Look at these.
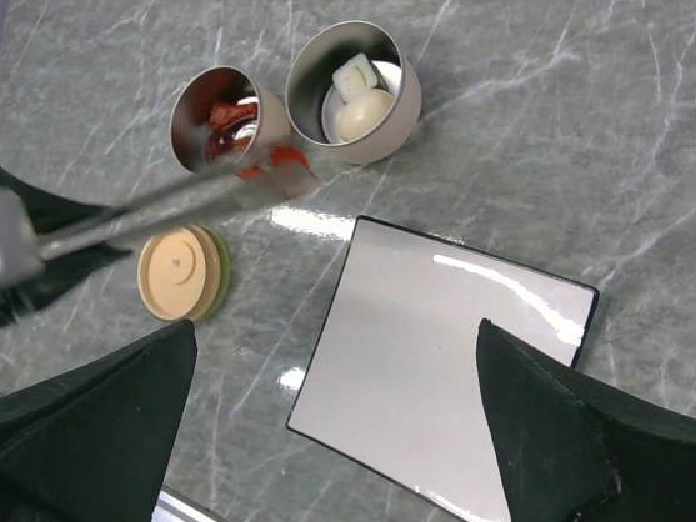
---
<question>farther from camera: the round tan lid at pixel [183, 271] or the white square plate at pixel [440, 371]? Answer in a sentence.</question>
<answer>When the round tan lid at pixel [183, 271] and the white square plate at pixel [440, 371] are compared by camera distance, the farther is the round tan lid.</answer>
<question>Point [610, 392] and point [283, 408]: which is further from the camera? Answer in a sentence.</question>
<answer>Measured from the camera, the farther of point [610, 392] and point [283, 408] is point [283, 408].</answer>
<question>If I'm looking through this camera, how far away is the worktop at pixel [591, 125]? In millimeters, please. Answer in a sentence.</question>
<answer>The camera depth at the worktop at pixel [591, 125] is 404 mm.</answer>
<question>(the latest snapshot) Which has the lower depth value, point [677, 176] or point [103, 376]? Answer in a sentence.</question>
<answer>Checking point [677, 176] against point [103, 376], the one with less depth is point [103, 376].</answer>
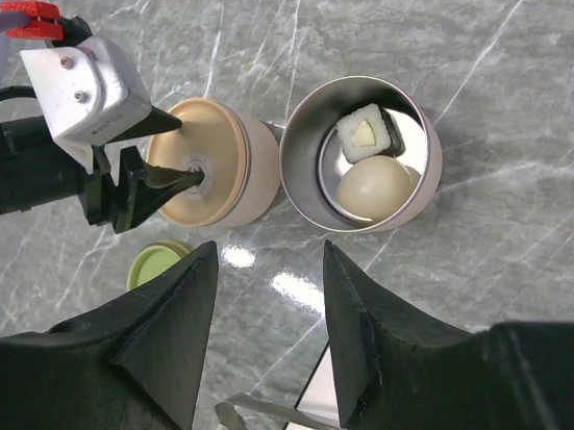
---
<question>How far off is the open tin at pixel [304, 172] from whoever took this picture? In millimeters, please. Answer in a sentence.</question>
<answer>The open tin at pixel [304, 172] is at a depth of 351 mm.</answer>
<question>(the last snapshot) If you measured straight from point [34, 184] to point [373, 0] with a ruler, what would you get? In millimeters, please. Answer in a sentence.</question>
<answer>The straight-line distance between point [34, 184] and point [373, 0] is 309 mm.</answer>
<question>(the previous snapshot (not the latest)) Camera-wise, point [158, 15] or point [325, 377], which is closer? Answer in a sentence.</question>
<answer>Between point [325, 377] and point [158, 15], the nearer to the camera turns out to be point [325, 377].</answer>
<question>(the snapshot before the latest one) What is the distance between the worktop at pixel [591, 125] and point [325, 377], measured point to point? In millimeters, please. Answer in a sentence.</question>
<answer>In the real scene, the worktop at pixel [591, 125] and point [325, 377] are separated by 319 mm, point to point.</answer>
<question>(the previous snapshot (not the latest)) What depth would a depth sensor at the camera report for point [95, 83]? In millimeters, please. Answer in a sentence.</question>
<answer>Looking through the camera, point [95, 83] is about 681 mm away.</answer>
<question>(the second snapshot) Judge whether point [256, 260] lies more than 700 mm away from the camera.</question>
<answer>no</answer>
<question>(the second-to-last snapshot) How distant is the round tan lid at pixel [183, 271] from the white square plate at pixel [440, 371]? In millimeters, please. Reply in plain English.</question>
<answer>Straight-line distance, the white square plate at pixel [440, 371] to the round tan lid at pixel [183, 271]: 297 mm.</answer>
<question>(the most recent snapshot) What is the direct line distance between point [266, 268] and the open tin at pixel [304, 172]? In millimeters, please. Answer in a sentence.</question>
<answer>Point [266, 268] and the open tin at pixel [304, 172] sit about 110 mm from each other.</answer>
